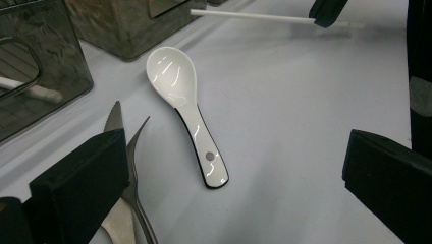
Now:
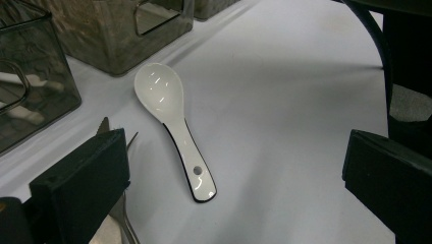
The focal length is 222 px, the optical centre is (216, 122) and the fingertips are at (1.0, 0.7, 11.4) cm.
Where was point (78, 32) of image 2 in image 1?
[91, 14]
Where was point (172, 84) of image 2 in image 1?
[185, 69]
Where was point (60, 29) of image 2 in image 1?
[73, 12]
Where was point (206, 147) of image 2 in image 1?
[218, 133]
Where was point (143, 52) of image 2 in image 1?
[155, 36]
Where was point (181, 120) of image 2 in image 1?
[193, 105]
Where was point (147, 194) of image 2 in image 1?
[158, 179]
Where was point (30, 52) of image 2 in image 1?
[42, 33]
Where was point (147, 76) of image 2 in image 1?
[159, 60]
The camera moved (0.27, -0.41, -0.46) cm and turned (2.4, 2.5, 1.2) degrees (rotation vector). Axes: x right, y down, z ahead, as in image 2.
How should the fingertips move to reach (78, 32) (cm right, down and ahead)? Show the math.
Match in image 1: (91, 14)
Lens distortion: small
With the camera's turn undone = (91, 14) rotated by (-2.4, -2.5, -1.2) degrees = (78, 25)
Shift in y = 25 - 32 = -7 px, too small to triangulate
Depth by eye ≈ 20.4 cm
Right of the camera = (x - centre x) · depth / focal length = (78 - 216) · 20.4 / 222 = -12.7 cm
Down from the camera = (y - centre y) · depth / focal length = (32 - 122) · 20.4 / 222 = -8.3 cm
From the fingertips = (right, down, depth) - fingertips = (-12.7, -8.3, 20.4) - (1.0, 0.7, 11.4) = (-13.7, -9.0, 9.0) cm
Between the fingers? no
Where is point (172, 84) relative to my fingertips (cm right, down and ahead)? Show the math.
Match in image 1: (185, 69)
Lens distortion: small
With the camera's turn undone = (185, 69) rotated by (-2.4, -2.5, -1.2) degrees = (174, 79)
Shift in y = 79 - 84 = -5 px, too small to triangulate
Depth by eye ≈ 21.4 cm
Right of the camera = (x - centre x) · depth / focal length = (172 - 216) · 21.4 / 222 = -4.2 cm
Down from the camera = (y - centre y) · depth / focal length = (84 - 122) · 21.4 / 222 = -3.7 cm
From the fingertips = (right, down, depth) - fingertips = (-4.2, -3.7, 21.4) - (1.0, 0.7, 11.4) = (-5.2, -4.4, 10.0) cm
Between the fingers? no
